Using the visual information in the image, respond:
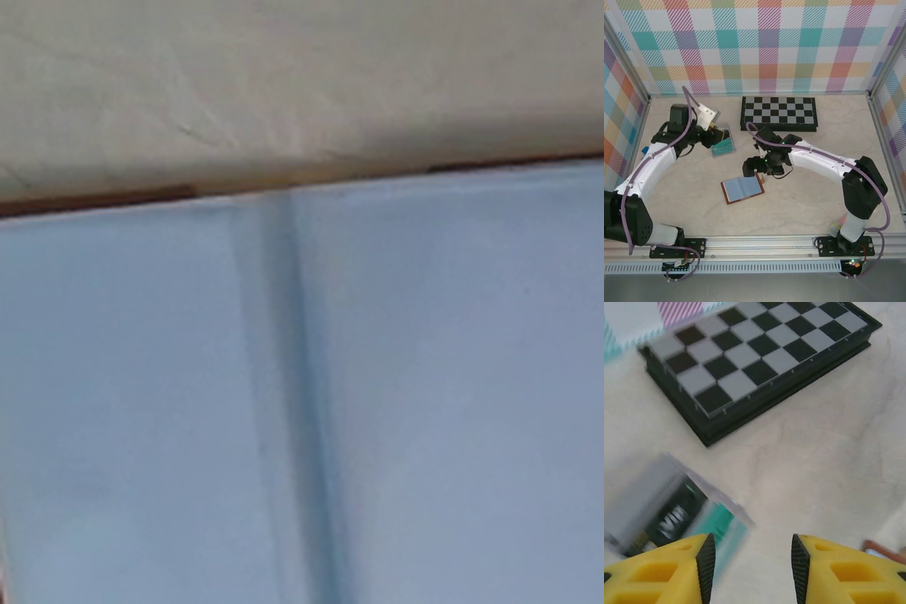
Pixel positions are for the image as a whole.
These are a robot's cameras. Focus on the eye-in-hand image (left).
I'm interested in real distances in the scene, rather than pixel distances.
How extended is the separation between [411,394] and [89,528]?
0.069m

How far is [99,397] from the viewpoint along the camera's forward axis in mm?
209

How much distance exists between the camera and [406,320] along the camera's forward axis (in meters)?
0.177

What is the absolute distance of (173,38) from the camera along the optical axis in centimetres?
20.4

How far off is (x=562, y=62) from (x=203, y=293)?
0.216ft

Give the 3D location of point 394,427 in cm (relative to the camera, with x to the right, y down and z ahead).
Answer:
(1.4, 1.9, 18.1)

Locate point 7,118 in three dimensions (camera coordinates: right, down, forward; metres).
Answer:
(-0.050, -0.031, 0.225)

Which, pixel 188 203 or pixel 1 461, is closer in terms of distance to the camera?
pixel 188 203

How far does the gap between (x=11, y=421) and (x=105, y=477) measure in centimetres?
2.1

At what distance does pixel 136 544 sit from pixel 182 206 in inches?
2.30

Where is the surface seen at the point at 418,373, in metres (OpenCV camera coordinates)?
(0.017, 0.010, 0.178)

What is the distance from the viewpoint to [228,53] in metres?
0.199

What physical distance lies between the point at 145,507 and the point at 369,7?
89 millimetres

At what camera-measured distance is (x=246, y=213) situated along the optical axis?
0.622ft

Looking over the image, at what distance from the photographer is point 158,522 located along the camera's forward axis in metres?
0.207

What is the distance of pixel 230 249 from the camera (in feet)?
0.629

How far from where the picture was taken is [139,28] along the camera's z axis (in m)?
0.207

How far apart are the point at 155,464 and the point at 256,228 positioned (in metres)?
0.045

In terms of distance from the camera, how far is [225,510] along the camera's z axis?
0.199 m
